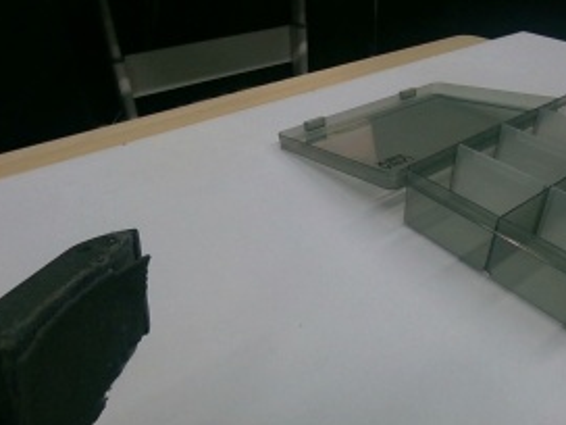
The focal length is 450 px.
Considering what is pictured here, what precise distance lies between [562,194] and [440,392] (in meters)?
0.129

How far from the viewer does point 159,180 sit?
352 mm

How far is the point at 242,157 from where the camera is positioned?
37.2 cm

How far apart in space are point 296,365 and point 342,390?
25mm

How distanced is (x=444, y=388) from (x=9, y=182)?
0.343 metres

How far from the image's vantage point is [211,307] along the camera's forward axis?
24.3 cm

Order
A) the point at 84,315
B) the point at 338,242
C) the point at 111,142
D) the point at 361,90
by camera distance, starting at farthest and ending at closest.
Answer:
the point at 361,90 → the point at 111,142 → the point at 338,242 → the point at 84,315

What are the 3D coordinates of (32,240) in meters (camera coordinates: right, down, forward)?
(-0.158, 0.018, 0.303)

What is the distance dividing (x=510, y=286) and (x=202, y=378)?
0.164 meters

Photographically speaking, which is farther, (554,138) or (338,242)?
(554,138)

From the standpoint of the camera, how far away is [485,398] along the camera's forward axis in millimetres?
185

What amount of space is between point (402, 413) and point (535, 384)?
6.2 centimetres

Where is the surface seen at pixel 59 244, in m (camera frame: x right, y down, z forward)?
(-0.139, 0.020, 0.297)

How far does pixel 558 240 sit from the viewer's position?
243 millimetres

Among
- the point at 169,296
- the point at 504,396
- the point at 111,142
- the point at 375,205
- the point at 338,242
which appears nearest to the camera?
the point at 504,396

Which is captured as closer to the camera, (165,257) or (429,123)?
(165,257)

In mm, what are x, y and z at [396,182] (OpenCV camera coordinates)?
(74, -20, 287)

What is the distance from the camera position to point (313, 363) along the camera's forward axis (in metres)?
0.208

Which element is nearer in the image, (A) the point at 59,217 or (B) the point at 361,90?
(A) the point at 59,217

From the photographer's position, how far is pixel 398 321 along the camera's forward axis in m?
0.223

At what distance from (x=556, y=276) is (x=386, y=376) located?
0.315ft

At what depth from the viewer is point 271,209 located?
0.310 meters

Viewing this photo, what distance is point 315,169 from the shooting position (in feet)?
1.142
